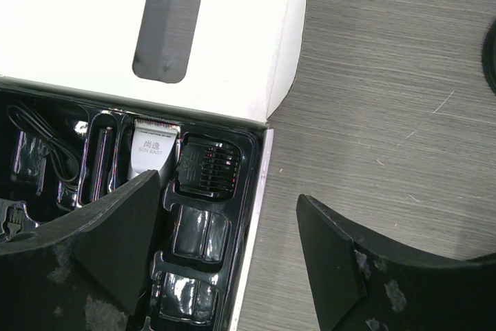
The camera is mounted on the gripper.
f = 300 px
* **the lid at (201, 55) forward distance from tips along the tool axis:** 5.4 inches.
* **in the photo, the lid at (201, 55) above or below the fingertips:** Above.
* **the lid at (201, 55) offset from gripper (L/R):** 0.8 inches to the left.
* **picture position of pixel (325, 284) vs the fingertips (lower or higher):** Lower.
